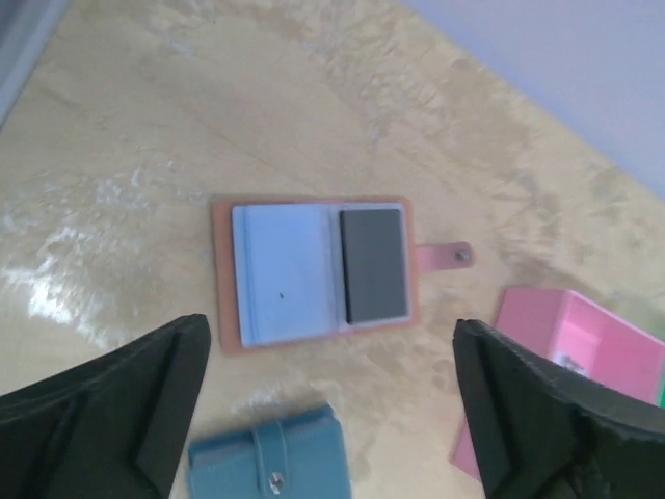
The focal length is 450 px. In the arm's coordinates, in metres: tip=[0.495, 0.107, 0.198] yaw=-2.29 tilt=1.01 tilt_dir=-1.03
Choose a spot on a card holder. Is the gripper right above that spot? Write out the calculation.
Card holder: pixel (281, 460)
Spot straight below the gripper: (224, 309)
Error right in the picture ≈ 0.035 m
Error up in the picture ≈ -0.098 m
Picture right, in the arm's axes = (cos(yaw), sin(yaw)) = (cos(-2.29), sin(-2.29)) = (-0.659, -0.752)
Picture up, in the arm's axes = (-sin(yaw), cos(yaw)) = (0.752, -0.659)
Move = error right × picture right + error up × picture up = 0.035 × (-0.659, -0.752) + (-0.098) × (0.752, -0.659) = (-0.097, 0.038) m
Goal = tip + move = (0.495, 0.107) + (-0.097, 0.038) = (0.398, 0.145) m
Length of the move = √((-0.097)² + 0.038²) = 0.104 m
Lined up (within 0.02 m)? 0.104 ≥ 0.02, so no
